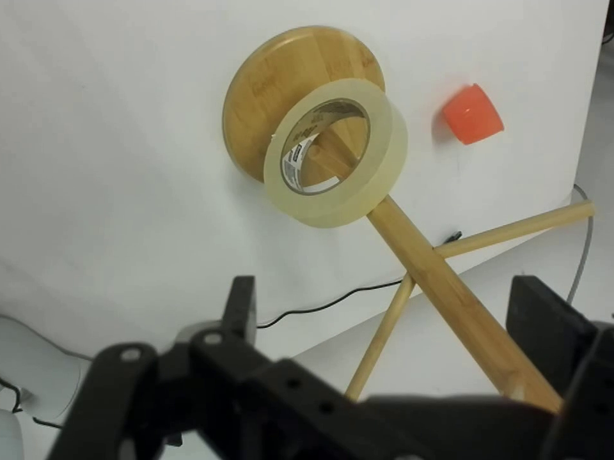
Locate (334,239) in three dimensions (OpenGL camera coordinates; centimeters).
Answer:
(3.4, -1.2, -59.2)

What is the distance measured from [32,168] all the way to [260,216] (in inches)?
8.95

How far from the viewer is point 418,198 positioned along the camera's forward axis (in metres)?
0.594

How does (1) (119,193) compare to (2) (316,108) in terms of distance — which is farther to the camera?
(1) (119,193)

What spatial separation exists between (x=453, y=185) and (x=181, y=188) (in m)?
0.342

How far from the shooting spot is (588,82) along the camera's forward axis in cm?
56.8

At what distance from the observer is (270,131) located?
0.442 metres

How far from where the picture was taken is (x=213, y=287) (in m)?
0.567

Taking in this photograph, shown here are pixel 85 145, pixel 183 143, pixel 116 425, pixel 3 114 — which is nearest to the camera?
pixel 116 425

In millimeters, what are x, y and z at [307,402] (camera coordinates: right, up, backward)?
(0, -32, -87)

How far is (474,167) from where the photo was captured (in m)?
0.595

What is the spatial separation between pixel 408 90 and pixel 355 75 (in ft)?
0.243

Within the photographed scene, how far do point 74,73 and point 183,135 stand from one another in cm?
10.2

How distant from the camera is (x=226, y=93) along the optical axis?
416 mm

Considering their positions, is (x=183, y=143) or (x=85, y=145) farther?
(x=183, y=143)

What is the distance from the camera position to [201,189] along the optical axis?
0.470 metres

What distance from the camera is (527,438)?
8.7 cm

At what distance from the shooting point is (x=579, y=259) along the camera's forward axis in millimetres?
803

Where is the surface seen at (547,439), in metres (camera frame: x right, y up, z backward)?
(0.038, -0.034, -0.077)

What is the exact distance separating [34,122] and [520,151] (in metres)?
0.542

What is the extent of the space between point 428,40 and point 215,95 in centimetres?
21.2

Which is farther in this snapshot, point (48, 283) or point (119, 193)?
point (48, 283)

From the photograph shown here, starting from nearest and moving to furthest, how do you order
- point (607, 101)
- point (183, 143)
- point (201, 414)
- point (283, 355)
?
1. point (201, 414)
2. point (183, 143)
3. point (283, 355)
4. point (607, 101)
